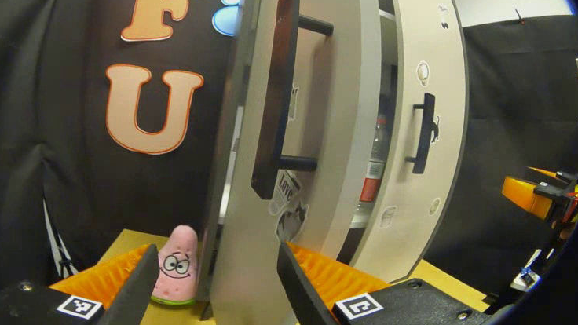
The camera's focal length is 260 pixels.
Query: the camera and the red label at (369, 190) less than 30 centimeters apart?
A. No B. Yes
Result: A
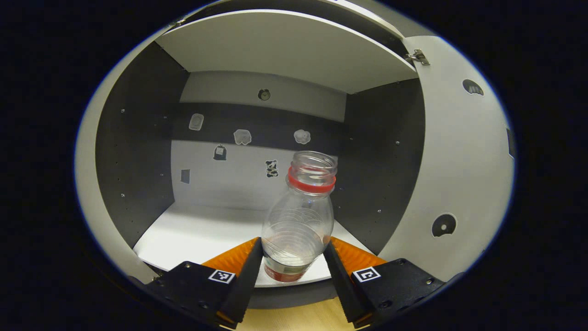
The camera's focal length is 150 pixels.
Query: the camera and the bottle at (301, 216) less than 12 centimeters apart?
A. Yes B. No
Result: A
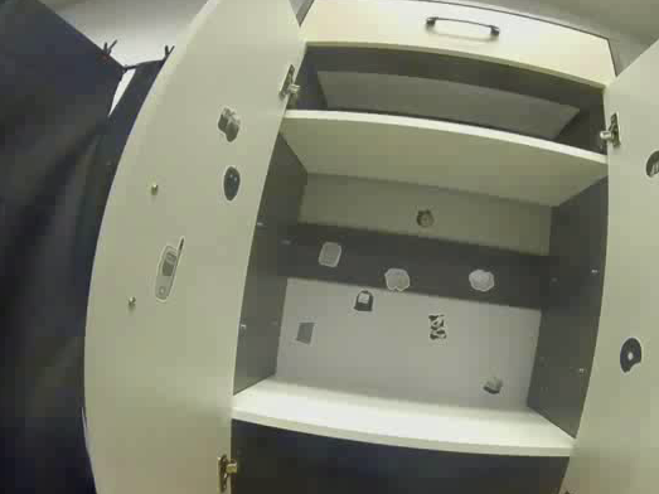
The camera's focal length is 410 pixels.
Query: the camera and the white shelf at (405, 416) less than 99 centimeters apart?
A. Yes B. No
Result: A
